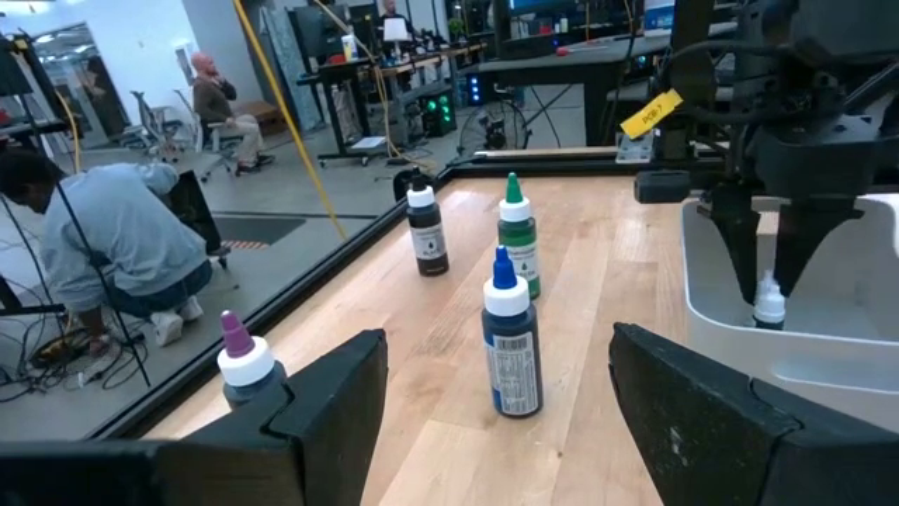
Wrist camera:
If a gripper meant to grasp the rightmost of the purple-tipped bottle near (250,370) or the blue bottle near (510,314) in the image slipped onto the other one, which did it end up grasping?
the purple-tipped bottle
Suppose the picture is mirrored top-to-bottom. Is the purple-tipped bottle near (250,370) then to the left or right of the blue bottle near (510,314)?
left
